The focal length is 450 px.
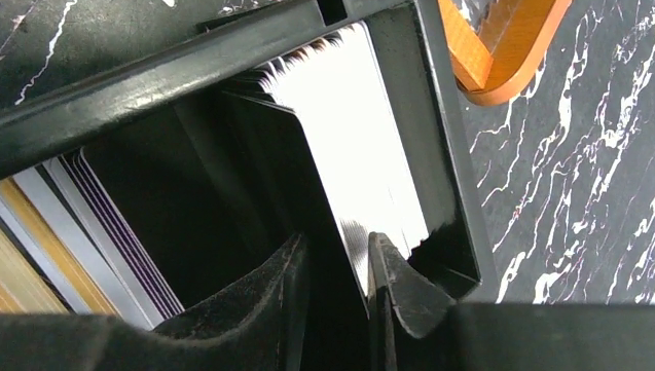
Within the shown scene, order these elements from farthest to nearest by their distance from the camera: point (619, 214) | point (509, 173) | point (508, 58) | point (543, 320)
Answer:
point (619, 214), point (509, 173), point (508, 58), point (543, 320)

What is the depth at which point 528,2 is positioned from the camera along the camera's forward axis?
0.22m

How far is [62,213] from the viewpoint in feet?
0.44

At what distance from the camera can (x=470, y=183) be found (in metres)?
0.16

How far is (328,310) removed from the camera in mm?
158

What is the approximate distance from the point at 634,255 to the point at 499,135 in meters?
0.27

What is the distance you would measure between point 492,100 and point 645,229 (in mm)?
331

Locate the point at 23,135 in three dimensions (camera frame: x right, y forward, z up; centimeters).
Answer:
(-5.5, 8.5, 0.9)

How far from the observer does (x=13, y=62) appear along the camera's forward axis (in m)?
0.14

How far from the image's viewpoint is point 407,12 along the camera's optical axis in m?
0.13

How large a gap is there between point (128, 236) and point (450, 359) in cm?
14.0

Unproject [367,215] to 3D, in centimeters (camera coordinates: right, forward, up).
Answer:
(1.3, 14.6, -1.0)

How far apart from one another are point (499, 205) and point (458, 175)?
0.15 m

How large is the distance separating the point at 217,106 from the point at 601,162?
324mm

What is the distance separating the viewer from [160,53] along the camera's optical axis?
0.314ft

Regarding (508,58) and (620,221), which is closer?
(508,58)

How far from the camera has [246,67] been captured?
4.17 inches

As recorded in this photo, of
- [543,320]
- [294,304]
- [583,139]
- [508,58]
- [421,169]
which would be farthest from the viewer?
[583,139]

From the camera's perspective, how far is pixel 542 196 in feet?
1.02

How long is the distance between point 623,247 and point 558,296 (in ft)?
0.36

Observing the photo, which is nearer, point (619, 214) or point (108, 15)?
point (108, 15)

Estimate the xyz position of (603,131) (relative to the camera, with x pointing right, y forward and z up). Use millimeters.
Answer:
(219, 338, 43)

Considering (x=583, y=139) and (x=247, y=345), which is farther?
(x=583, y=139)
